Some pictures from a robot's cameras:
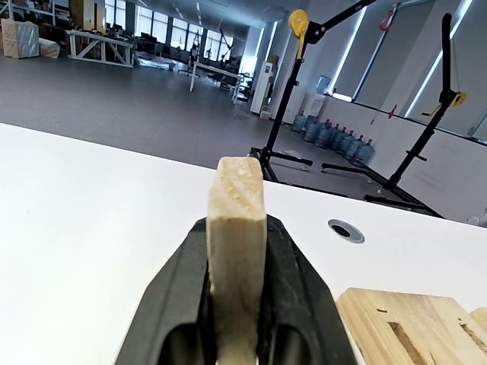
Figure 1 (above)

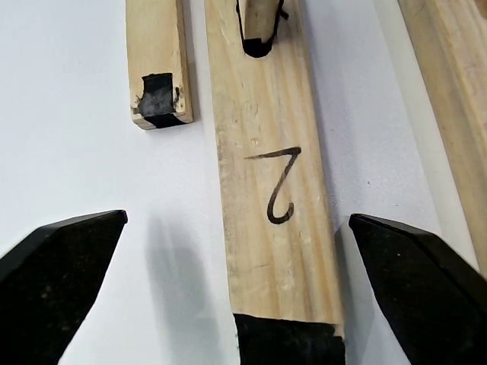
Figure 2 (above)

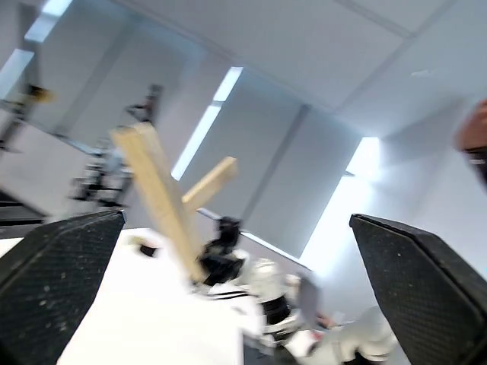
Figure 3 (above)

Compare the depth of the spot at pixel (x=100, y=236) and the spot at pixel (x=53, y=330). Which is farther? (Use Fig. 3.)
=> The spot at pixel (x=100, y=236).
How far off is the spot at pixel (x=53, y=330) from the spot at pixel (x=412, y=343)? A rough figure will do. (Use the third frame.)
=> 9 cm.
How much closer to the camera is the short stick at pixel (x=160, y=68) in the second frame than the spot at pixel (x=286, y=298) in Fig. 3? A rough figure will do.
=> 36 cm.
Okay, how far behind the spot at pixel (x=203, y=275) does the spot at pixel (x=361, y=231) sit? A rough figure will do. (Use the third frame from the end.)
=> 32 cm.
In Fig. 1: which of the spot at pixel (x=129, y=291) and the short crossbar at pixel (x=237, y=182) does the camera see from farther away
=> The spot at pixel (x=129, y=291).
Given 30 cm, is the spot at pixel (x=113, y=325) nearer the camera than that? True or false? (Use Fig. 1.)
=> True.
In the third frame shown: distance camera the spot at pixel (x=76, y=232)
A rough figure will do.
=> 7 cm.
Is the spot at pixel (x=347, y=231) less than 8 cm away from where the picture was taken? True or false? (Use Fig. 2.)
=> False.
